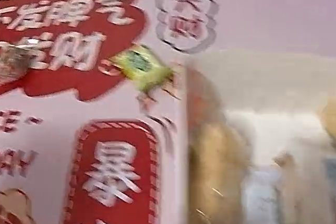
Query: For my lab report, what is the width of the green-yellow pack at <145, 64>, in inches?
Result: Roughly 1.7 inches.
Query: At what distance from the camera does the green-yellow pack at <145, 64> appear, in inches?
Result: 14.2 inches from the camera.
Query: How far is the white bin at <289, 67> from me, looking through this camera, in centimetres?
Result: 27.3 centimetres from the camera.
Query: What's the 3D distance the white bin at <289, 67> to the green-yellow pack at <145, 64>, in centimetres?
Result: My estimate is 16.4 centimetres.
